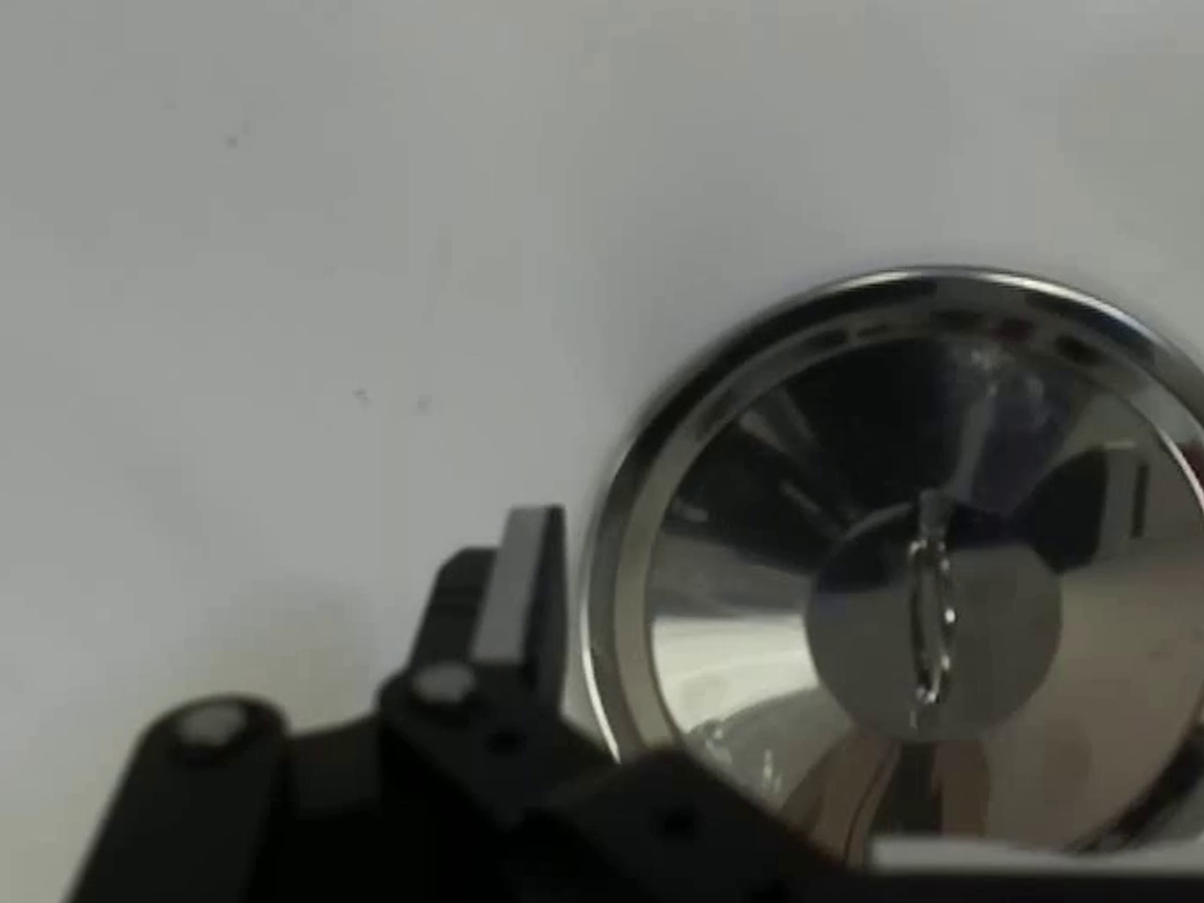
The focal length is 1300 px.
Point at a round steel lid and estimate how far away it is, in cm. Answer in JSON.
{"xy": [938, 518], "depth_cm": 18.7}
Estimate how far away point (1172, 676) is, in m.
0.188
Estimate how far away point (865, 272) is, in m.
0.182
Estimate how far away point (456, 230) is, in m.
0.184
